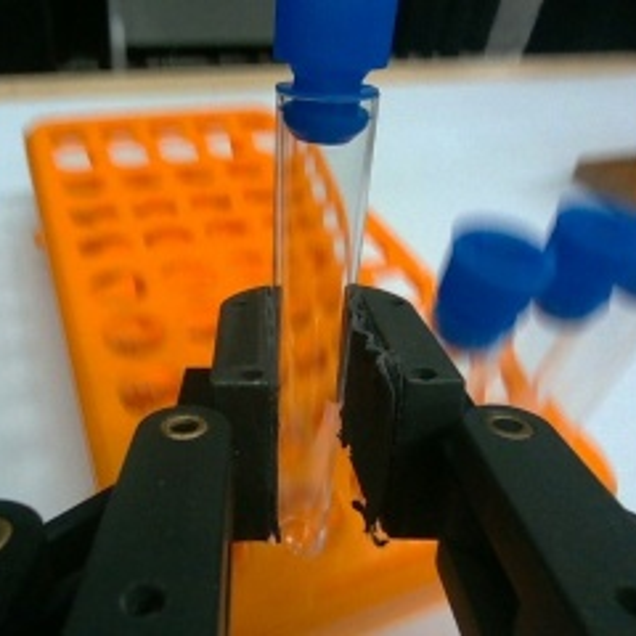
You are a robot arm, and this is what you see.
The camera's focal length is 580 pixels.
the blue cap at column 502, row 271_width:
1.4 centimeters
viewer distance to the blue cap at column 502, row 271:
9.1 centimeters
